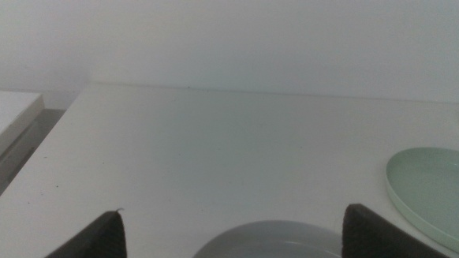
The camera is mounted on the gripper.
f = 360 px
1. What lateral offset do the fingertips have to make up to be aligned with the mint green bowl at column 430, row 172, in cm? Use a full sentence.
Laterally, the mint green bowl at column 430, row 172 lies away from the gripper tips by 25.8 centimeters to the right.
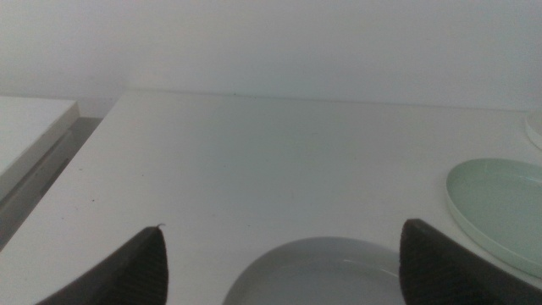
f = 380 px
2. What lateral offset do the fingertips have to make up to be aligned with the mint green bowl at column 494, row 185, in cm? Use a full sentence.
Laterally, the mint green bowl at column 494, row 185 lies away from the gripper tips by 25.7 centimeters to the right.
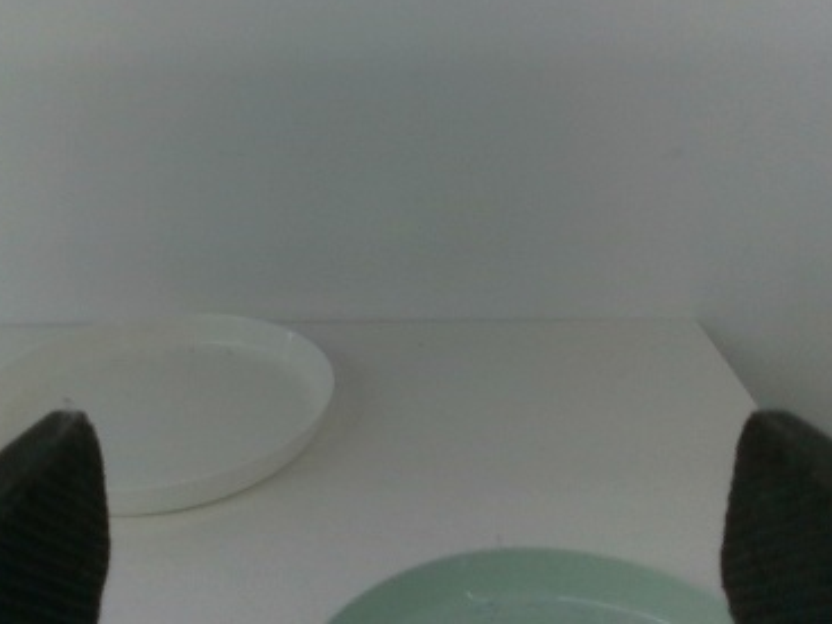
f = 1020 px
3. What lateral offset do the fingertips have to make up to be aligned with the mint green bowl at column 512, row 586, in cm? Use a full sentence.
Laterally, the mint green bowl at column 512, row 586 lies away from the gripper tips by 5.3 centimeters to the right.
